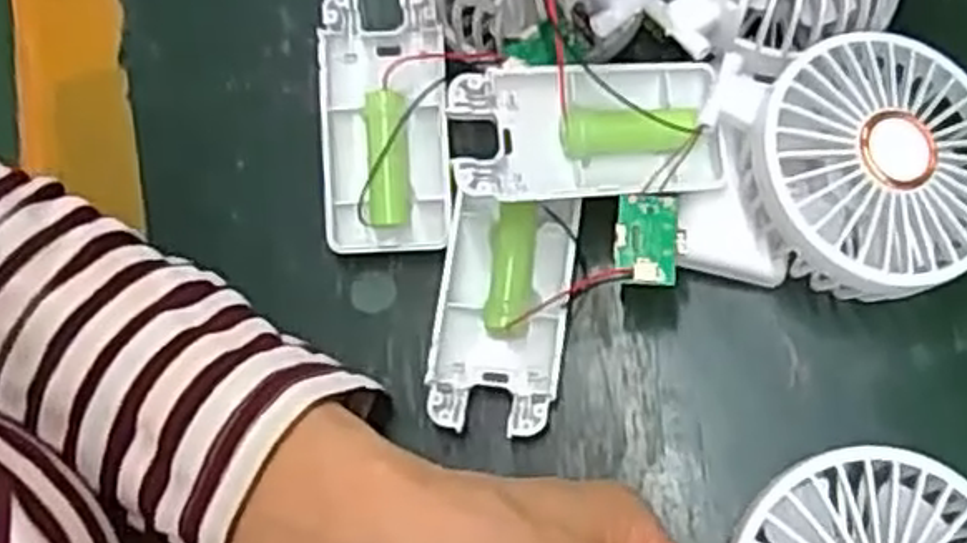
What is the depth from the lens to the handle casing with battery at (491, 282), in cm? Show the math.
Edges: (488, 194), (458, 433)
True span parallel to the image plane ≈ 8.6 cm
Span in pixels = √((488 - 458)² + (433 - 194)²) = 241 px
Focal length ≈ 1050 px
Depth = focal length · true span / span in pixels = 1050 · 8.6 / 241 = 37.5 cm
